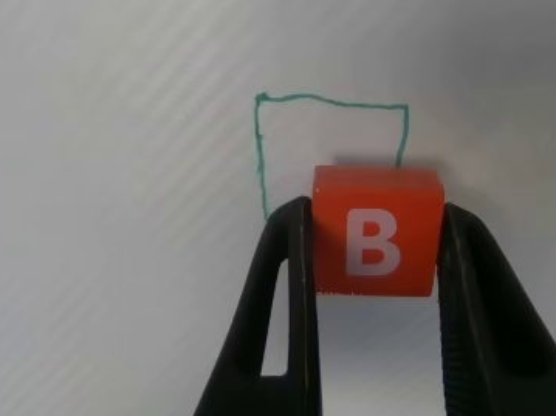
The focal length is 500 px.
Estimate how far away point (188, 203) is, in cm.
14.4
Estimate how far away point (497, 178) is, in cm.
14.0
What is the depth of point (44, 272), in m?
0.15
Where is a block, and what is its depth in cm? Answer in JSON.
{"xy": [377, 203], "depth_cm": 11.4}
